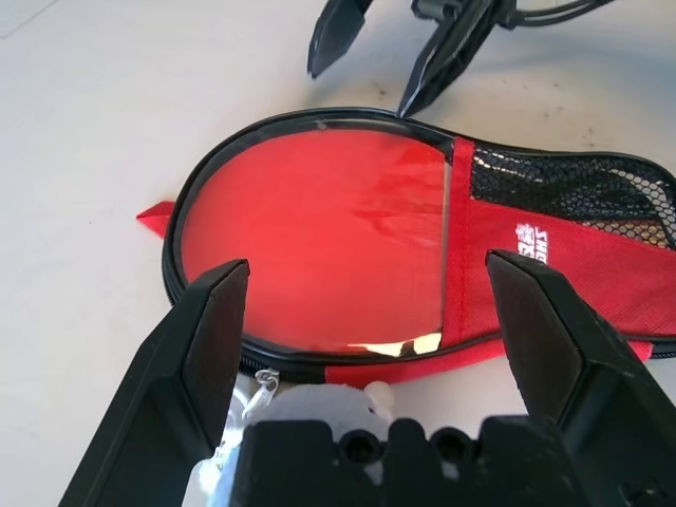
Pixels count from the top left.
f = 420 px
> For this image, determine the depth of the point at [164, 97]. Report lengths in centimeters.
34.6 cm.
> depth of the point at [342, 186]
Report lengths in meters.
It's 0.266 m away.
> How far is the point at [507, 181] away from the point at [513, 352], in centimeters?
The distance is about 17.2 cm.
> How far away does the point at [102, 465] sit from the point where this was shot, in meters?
Roughly 0.063 m from the viewpoint.
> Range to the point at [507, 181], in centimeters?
Roughly 25.2 cm from the viewpoint.
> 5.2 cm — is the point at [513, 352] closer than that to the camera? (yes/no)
no
